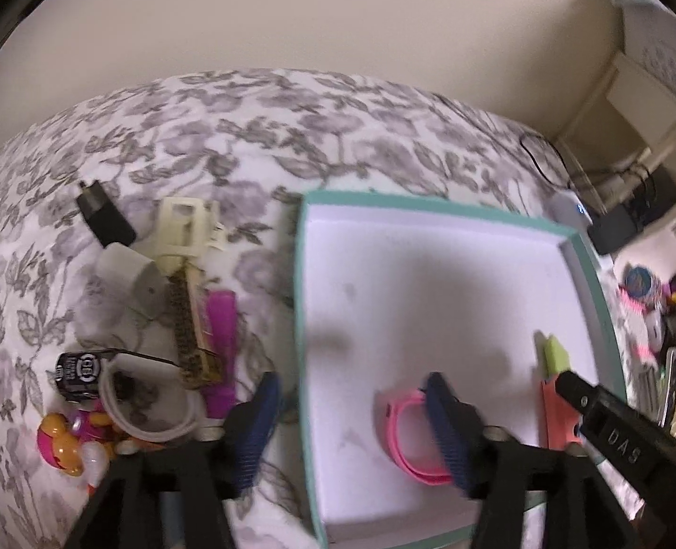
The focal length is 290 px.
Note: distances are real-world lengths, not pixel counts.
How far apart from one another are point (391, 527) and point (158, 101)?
1.703 ft

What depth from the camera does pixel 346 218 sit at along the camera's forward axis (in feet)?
0.723

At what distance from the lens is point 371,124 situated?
30.0cm

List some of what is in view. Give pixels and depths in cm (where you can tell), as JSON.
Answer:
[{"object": "teal-rimmed white tray", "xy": [300, 309], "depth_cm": 15.6}, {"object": "magenta bar", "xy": [221, 339], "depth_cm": 16.2}, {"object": "gold clip", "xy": [187, 339], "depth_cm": 14.7}, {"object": "pink watch band", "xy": [405, 432]}, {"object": "white charger", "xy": [130, 272], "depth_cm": 14.0}, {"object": "cream clip", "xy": [182, 223], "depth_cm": 18.1}]

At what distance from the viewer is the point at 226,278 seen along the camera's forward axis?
0.192 metres

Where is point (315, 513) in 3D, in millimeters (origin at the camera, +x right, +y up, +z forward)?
(-13, -117, 108)

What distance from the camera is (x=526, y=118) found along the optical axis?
41.9cm

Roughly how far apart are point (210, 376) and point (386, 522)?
5.34 inches

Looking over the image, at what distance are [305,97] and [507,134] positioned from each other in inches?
12.35

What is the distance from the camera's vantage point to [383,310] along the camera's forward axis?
192 mm

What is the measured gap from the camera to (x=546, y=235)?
247 mm

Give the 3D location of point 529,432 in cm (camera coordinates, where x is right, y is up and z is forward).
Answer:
(14.5, -11.6, 16.0)

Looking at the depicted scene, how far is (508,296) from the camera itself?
0.215 metres

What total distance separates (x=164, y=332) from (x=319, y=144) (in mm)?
217

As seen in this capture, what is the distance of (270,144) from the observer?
0.259m

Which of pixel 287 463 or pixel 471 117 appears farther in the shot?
pixel 471 117

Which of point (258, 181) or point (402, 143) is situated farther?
point (402, 143)

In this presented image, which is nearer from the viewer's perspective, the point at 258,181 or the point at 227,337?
the point at 227,337
